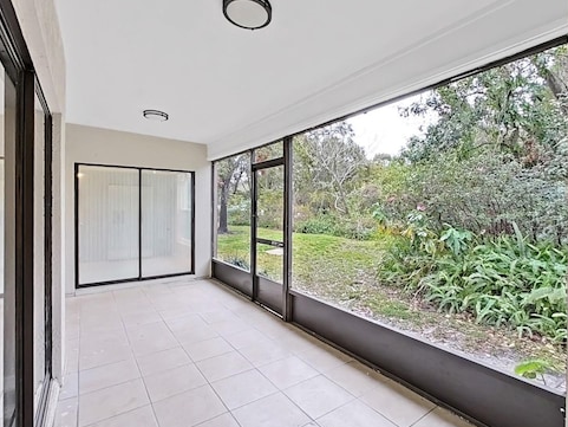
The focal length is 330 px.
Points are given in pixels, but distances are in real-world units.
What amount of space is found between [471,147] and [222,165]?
4.35m

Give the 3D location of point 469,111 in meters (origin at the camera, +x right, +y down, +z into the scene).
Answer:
(1.27, -0.70, 2.12)

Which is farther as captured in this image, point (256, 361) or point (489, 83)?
point (256, 361)

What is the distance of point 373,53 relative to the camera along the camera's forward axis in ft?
7.57

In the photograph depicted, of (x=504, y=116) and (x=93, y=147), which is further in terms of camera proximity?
(x=93, y=147)

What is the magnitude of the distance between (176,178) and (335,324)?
388cm

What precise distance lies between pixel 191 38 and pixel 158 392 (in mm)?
2503

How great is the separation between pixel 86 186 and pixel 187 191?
146 centimetres

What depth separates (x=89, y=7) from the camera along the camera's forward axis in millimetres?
1926

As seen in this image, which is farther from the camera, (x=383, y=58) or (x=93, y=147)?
(x=93, y=147)

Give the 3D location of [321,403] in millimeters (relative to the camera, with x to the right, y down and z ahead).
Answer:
(266, 1286, 2275)

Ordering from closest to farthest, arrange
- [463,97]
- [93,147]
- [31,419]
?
[31,419] < [463,97] < [93,147]

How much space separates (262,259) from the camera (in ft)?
14.7

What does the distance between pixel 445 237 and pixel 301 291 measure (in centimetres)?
181

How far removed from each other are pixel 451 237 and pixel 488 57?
1198 millimetres

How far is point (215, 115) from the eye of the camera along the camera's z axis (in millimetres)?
4074

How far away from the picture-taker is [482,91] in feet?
6.64

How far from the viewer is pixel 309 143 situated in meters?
3.61

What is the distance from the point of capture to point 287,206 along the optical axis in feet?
12.6

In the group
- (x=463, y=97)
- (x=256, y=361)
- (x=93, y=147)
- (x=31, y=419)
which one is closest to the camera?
(x=31, y=419)

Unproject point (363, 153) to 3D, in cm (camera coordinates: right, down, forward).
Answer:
(75, -57, 298)

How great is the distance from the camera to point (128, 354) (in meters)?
3.11

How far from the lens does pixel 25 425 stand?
175cm
